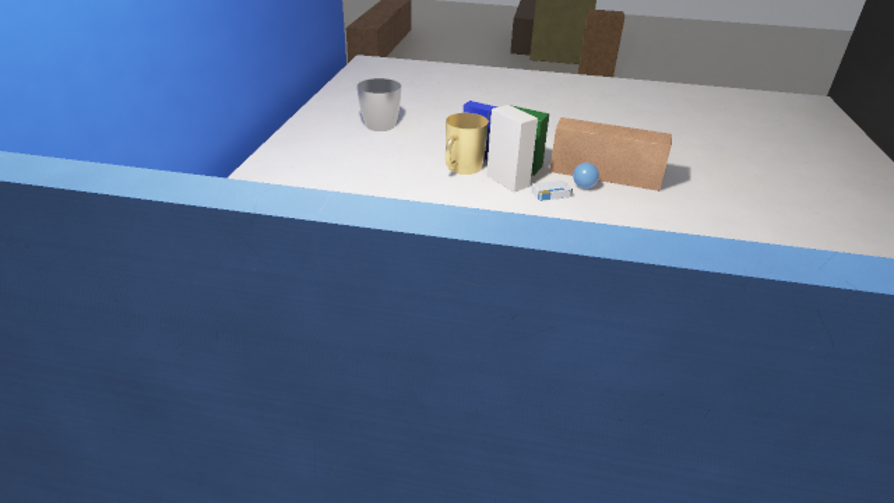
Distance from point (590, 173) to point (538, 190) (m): 0.09
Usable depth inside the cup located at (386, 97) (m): 0.08
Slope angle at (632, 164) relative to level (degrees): 90
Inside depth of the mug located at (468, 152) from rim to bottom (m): 0.08
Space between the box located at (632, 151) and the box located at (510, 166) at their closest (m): 0.07
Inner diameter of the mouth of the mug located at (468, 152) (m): 0.07
